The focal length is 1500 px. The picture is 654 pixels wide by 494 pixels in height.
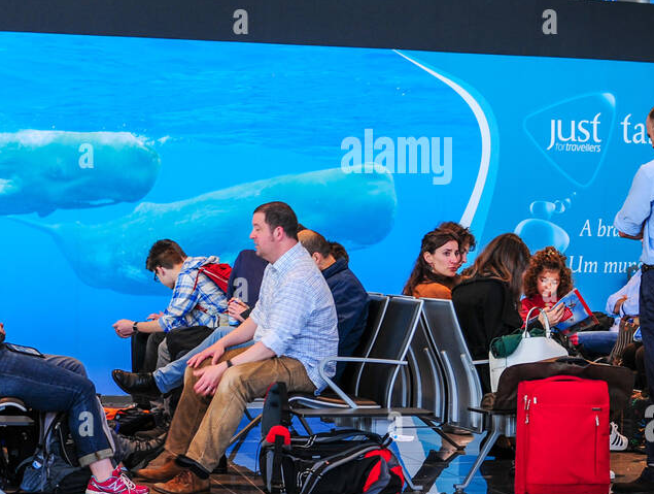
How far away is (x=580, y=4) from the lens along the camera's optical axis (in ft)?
35.1

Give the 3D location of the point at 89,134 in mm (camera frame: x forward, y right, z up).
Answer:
(9847, -1547, 732)

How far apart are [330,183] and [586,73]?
206 cm

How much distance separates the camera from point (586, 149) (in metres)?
10.8

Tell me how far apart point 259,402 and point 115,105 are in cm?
356

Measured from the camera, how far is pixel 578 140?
1076 cm

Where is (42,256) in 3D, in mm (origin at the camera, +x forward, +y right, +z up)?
(9796, -1832, -58)

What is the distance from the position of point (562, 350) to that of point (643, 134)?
4.25 meters

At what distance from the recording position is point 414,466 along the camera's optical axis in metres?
7.68

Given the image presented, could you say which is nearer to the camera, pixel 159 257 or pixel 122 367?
pixel 159 257

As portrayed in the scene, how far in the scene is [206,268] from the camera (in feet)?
26.5

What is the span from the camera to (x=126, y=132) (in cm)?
991

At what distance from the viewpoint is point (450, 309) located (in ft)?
22.4

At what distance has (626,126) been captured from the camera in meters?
10.8

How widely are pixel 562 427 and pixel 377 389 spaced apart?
3.27 ft

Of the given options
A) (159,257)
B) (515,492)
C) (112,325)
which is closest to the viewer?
(515,492)

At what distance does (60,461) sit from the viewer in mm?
6735

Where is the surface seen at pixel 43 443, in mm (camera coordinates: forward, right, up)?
(6776, -1258, -874)

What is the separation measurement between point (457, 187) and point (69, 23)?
2.88 meters

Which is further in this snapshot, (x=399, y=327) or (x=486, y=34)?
(x=486, y=34)

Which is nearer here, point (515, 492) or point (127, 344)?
point (515, 492)

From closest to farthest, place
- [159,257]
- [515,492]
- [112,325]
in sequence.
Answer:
[515,492], [159,257], [112,325]

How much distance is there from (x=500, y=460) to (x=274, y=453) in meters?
1.81
